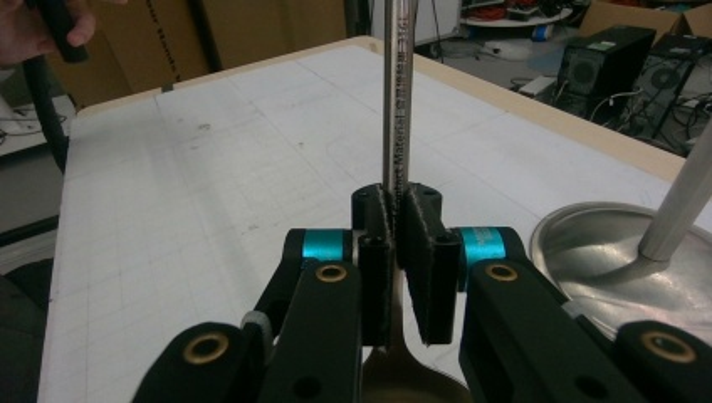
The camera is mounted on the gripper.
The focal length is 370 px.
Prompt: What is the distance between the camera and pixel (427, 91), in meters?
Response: 0.528m

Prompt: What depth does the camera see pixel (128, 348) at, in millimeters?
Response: 246mm

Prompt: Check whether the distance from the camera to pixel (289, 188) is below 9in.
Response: no

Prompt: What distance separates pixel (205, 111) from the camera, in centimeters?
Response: 54.1cm

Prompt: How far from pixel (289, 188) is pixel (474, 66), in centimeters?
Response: 234.5cm

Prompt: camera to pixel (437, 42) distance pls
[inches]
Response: 100.5in

